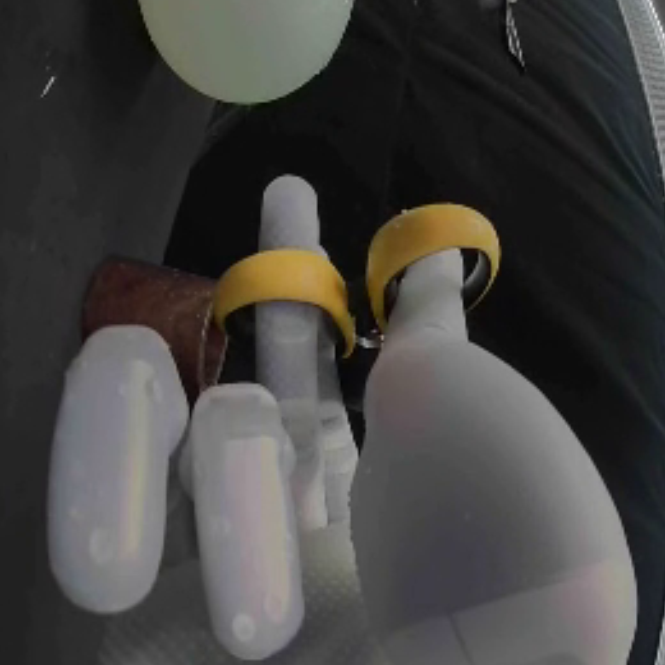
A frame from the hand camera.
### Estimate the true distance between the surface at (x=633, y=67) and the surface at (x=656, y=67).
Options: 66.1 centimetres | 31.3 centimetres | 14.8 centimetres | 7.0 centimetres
14.8 centimetres

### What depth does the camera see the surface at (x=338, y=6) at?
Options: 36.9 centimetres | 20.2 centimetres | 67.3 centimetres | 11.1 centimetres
20.2 centimetres

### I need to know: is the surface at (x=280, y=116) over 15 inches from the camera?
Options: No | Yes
Yes

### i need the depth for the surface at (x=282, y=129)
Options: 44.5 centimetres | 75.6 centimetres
75.6 centimetres

